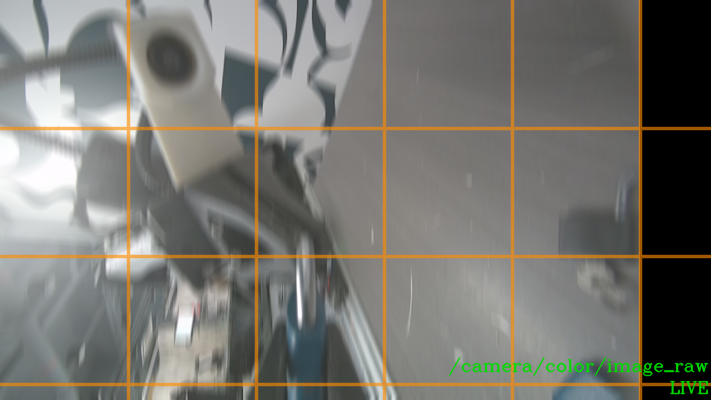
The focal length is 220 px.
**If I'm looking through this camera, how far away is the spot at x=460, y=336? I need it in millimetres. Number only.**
239

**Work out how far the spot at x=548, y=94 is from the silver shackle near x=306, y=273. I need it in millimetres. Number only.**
265

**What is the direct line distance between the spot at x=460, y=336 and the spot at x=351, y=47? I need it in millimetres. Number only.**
611

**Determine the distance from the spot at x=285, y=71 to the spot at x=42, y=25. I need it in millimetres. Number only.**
481

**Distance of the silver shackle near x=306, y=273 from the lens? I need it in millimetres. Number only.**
72

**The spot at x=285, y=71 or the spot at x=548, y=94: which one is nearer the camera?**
spot at x=548, y=94

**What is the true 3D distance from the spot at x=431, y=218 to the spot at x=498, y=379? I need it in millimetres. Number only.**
157

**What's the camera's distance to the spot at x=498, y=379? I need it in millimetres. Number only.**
203

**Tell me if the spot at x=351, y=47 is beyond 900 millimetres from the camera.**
No.

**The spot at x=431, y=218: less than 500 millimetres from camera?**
Yes.

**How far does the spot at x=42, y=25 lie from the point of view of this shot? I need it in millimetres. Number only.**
434

